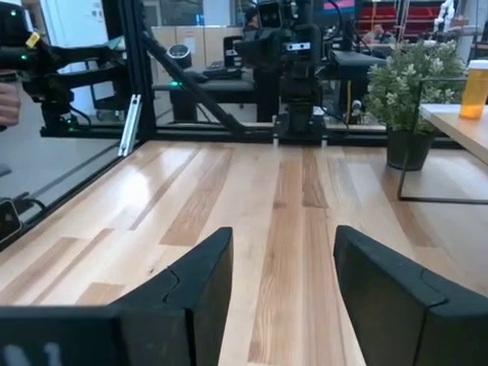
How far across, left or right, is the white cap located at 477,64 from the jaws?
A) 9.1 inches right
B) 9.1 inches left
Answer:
A
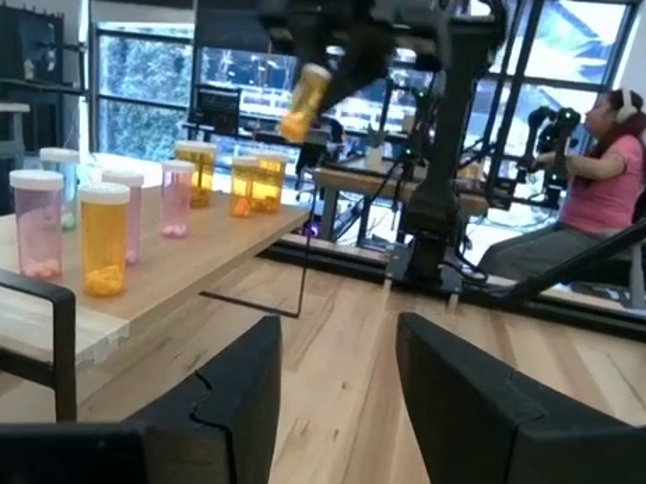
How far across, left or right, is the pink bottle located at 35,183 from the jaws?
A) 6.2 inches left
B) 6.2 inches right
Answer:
A
